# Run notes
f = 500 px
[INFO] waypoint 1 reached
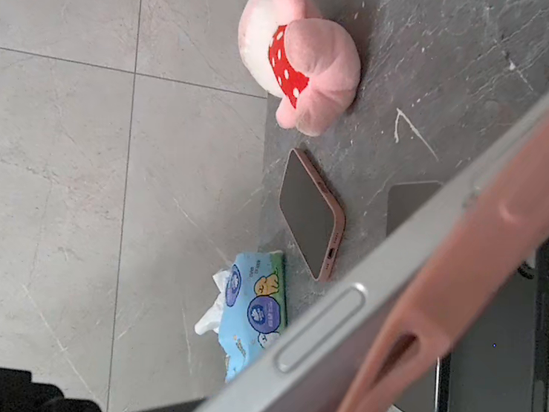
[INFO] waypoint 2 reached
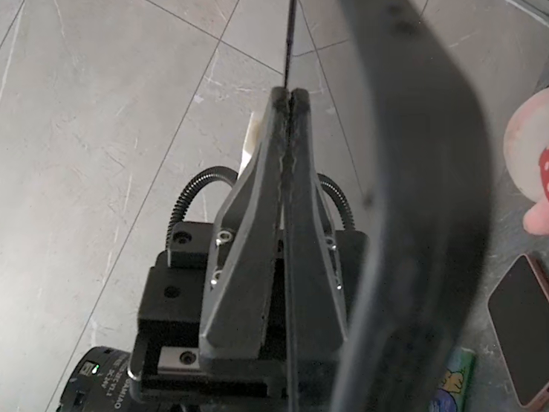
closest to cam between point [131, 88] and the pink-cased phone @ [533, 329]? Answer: pink-cased phone @ [533, 329]
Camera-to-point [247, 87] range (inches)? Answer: 28.7
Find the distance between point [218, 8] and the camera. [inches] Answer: 28.9
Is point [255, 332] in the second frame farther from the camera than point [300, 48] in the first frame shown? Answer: No
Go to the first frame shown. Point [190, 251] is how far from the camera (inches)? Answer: 29.2
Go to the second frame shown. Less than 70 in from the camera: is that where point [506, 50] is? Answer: Yes
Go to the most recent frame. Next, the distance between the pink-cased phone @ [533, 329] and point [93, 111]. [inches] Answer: 23.8
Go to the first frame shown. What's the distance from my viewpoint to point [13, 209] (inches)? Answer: 26.7
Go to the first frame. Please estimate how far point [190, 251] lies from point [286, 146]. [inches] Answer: 9.0
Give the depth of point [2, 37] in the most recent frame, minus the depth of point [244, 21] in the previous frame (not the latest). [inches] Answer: 8.6
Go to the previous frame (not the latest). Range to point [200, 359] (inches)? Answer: 29.2
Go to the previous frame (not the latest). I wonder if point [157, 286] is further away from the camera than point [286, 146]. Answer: Yes
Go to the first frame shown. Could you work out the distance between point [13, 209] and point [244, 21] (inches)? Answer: 15.4
